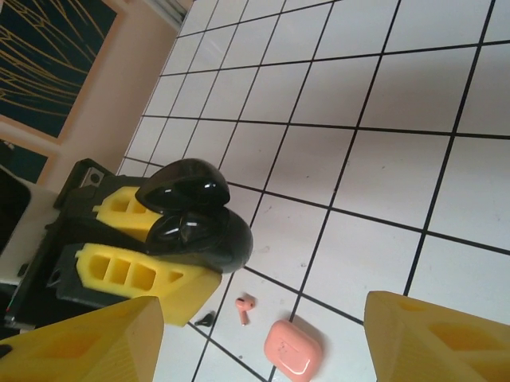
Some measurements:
<question>To bring the black earbud at (205, 321) and the gripper together by moving only the gripper, which way should it go in the camera view: left or right?
a. right b. left</question>
<answer>b</answer>
<question>If the wrist camera were remounted upside down, on which side of the gripper would the black earbud at (205, 321) show up in its photos, right or left?
a. left b. right</question>
<answer>b</answer>
